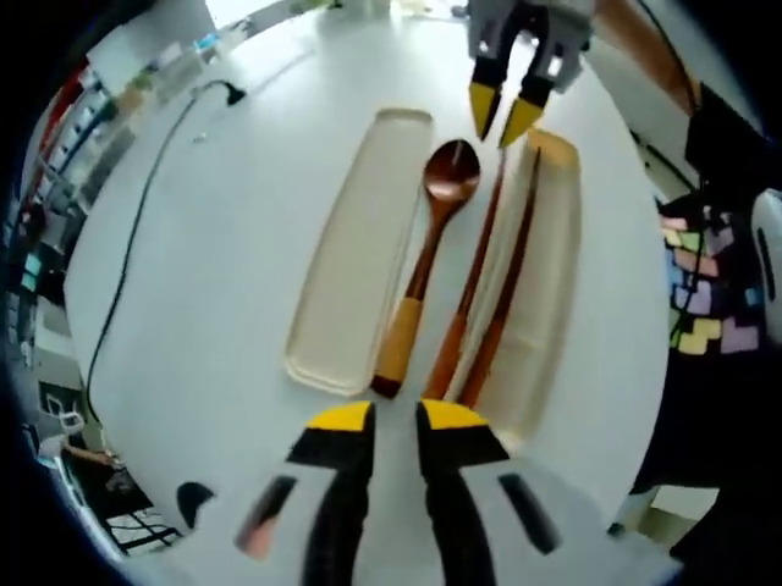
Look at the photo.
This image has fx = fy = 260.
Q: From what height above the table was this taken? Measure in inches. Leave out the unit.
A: 5.6
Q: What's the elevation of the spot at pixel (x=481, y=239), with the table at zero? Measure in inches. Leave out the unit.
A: 0.0
